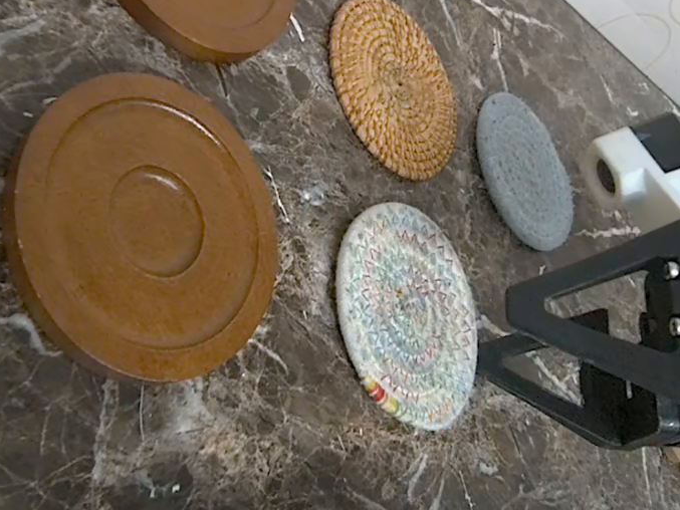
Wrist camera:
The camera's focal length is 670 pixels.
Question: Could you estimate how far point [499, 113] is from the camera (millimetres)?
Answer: 457 millimeters.

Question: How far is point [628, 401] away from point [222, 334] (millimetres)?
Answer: 218 millimeters.

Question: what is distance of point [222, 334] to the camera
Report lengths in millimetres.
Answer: 257 millimeters.

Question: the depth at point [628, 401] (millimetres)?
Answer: 358 millimeters.

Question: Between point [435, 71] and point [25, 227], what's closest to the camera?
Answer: Point [25, 227].

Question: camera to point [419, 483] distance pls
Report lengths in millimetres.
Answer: 332 millimeters.

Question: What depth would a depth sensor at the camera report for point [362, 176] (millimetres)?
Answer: 351 millimeters.

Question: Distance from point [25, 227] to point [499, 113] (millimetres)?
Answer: 334 millimeters.

